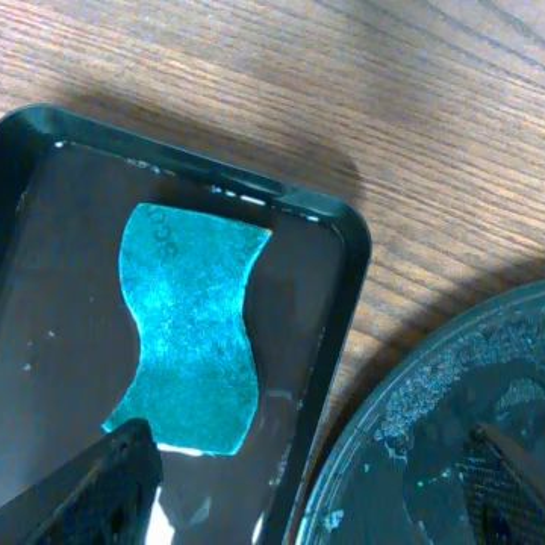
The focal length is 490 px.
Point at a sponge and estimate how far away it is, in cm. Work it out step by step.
Position in the image: (189, 250)
Edges: (177, 447), (199, 212)
Span in the image = √((199 − 177)² + (447 − 212)²) = 236 px
Real span ≈ 11.5 cm
Distance = focal length × real span ÷ span in the image = 490 × 11.5 ÷ 236 = 23.9 cm
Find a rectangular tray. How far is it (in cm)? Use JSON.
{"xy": [24, 353], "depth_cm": 25.7}
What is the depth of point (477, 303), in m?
0.289
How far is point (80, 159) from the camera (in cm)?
26.5
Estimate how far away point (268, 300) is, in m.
0.271
